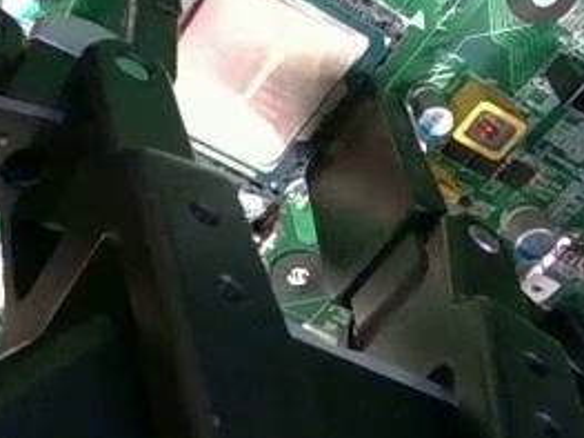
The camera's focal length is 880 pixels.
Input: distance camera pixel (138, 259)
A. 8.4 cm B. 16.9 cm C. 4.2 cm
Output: A.
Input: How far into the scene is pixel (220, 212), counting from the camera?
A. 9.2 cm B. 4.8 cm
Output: A.
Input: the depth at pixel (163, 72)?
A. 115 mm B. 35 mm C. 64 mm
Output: A.
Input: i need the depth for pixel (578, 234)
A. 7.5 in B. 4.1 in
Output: A.
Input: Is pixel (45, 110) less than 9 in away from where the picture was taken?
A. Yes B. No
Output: A.
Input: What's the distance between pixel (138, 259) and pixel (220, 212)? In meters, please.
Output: 0.012 m.
